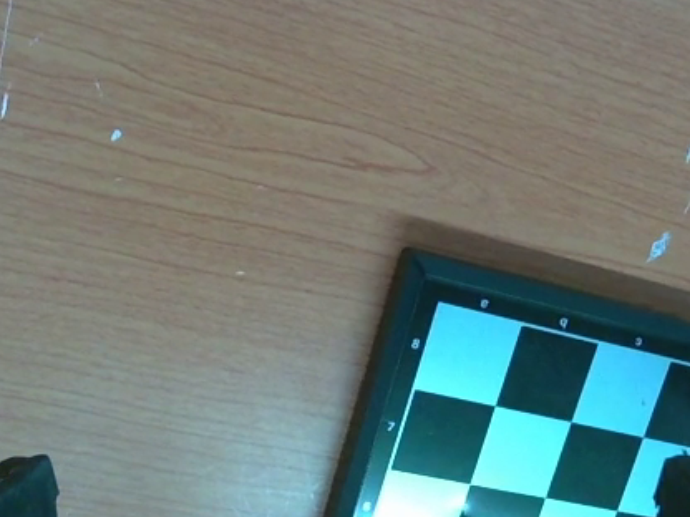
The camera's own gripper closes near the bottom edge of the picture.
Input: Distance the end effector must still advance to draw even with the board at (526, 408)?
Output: 0.122 m.
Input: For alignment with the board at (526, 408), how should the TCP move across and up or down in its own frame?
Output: Right 0.063 m, down 0.077 m.
